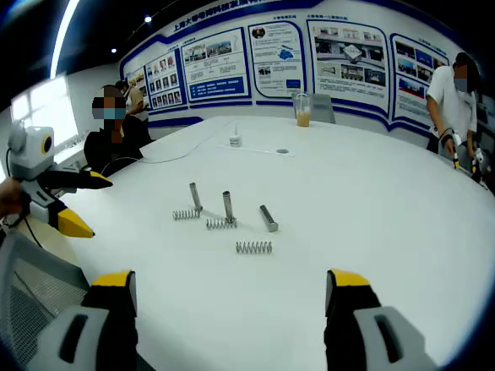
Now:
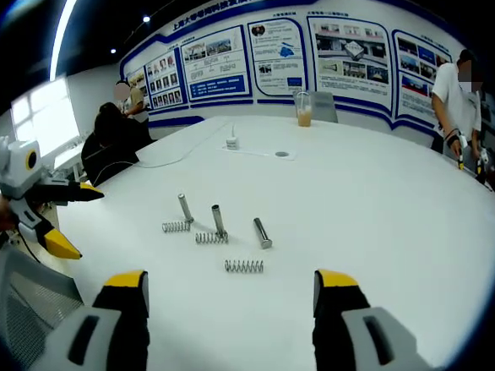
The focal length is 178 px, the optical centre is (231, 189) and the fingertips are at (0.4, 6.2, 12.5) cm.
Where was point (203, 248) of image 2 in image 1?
[214, 233]
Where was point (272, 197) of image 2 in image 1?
[276, 188]
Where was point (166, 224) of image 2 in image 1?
[176, 212]
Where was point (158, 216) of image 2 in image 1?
[167, 206]
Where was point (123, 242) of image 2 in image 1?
[133, 230]
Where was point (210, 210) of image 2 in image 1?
[221, 196]
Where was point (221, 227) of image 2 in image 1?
[231, 213]
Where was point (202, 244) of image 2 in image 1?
[212, 229]
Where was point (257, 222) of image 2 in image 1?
[263, 209]
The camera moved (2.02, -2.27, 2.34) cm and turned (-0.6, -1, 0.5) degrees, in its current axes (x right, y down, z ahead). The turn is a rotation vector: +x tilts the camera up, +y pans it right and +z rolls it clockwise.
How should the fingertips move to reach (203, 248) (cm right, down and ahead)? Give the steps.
Match in image 1: (214, 233)
Lens distortion: too large to triangulate
Depth ≈ 26.2 cm
Right of the camera ≈ -4.3 cm
Down from the camera ≈ 9.2 cm
Offset = (right, down, depth) - fingertips = (-4.3, 9.2, 26.2) - (0.4, 6.2, 12.5) = (-4.7, 3.0, 13.7) cm
Would the fingertips close on that exact spot? no
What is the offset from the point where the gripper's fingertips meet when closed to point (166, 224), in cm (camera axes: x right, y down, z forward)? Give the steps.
Match in image 1: (176, 212)
Lens distortion: too large to triangulate
Depth ≈ 30.9 cm
Right of the camera ≈ -12.0 cm
Down from the camera ≈ 6.4 cm
Offset = (right, down, depth) - fingertips = (-12.0, 6.4, 30.9) - (0.4, 6.2, 12.5) = (-12.4, 0.2, 18.4) cm
Would the fingertips close on that exact spot? no
